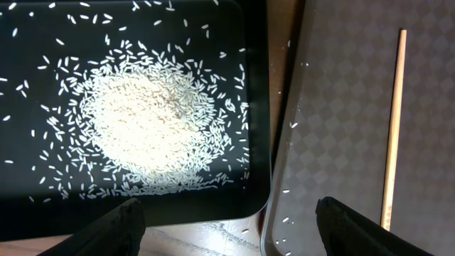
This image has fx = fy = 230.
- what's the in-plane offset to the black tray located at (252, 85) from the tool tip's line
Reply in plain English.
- I'd say 0.021 m right and 0.017 m up.
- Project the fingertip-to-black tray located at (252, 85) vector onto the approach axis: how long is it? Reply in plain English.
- Approximately 0.126 m.
